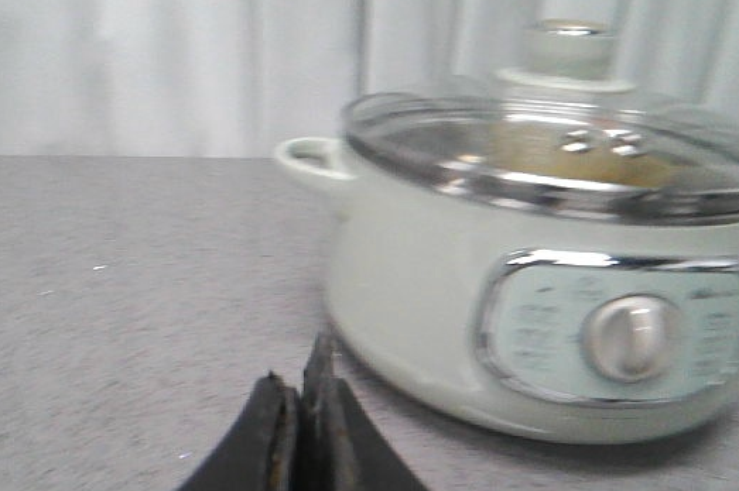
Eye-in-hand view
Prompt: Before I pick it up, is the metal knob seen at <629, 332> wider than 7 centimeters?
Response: no

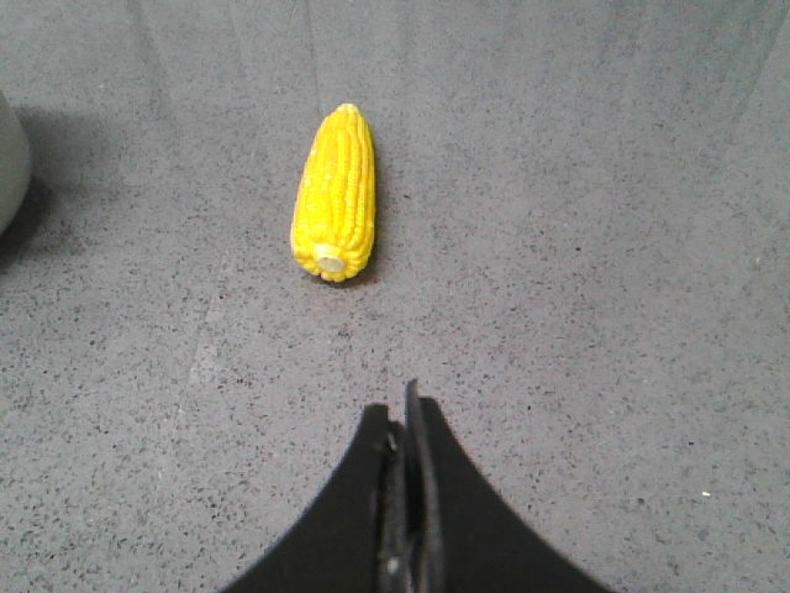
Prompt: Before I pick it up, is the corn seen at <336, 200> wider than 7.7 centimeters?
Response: no

